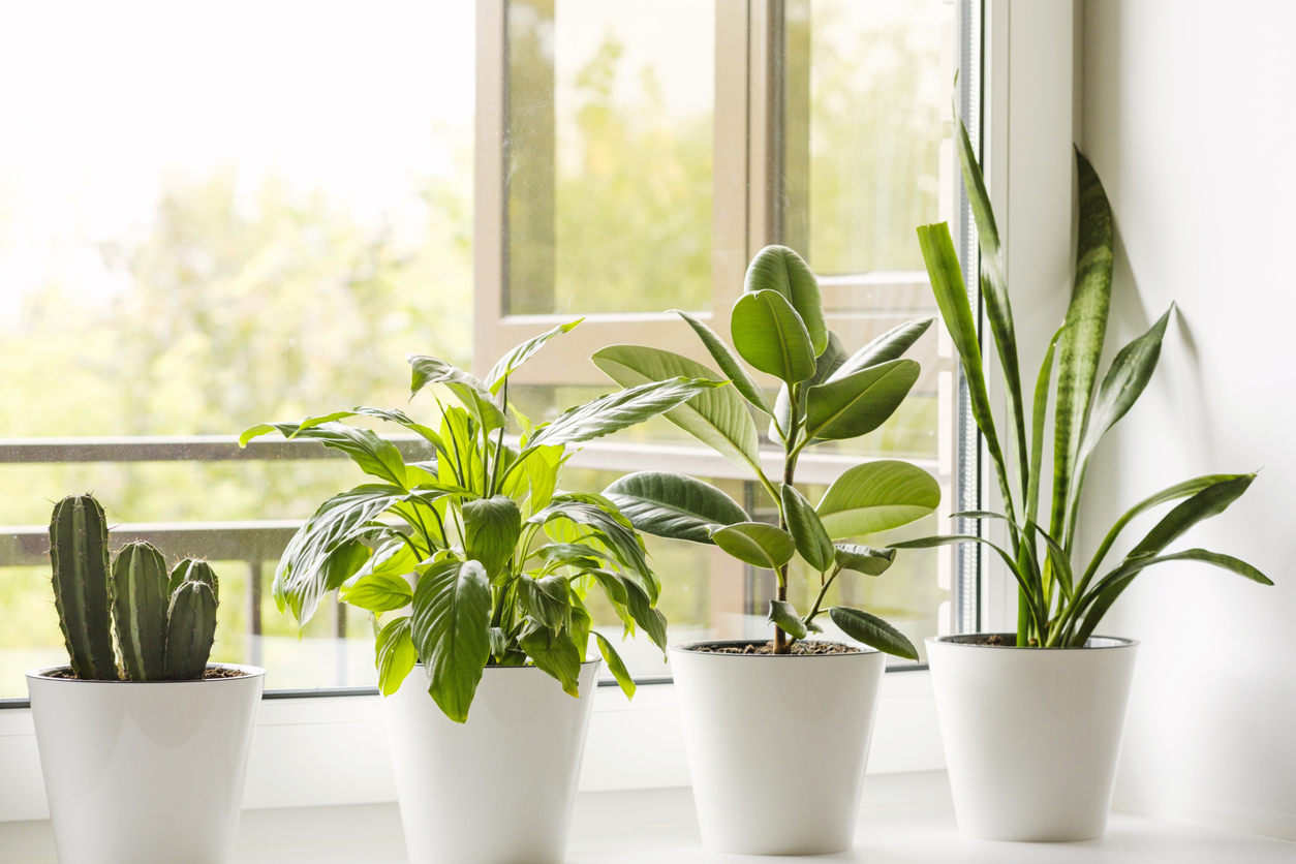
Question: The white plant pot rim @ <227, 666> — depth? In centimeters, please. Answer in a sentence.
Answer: From the lens, the white plant pot rim @ <227, 666> is about 100.1 cm away.

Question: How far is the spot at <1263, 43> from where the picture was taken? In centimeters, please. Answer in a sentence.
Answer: The z-distance from the camera to the spot at <1263, 43> is 110.6 cm.

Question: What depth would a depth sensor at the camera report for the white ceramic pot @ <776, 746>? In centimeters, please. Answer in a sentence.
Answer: The scene depth at the white ceramic pot @ <776, 746> is 102.4 cm.

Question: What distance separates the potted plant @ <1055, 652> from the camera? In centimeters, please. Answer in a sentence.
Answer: In this image, the depth of the potted plant @ <1055, 652> is roughly 105.7 cm.

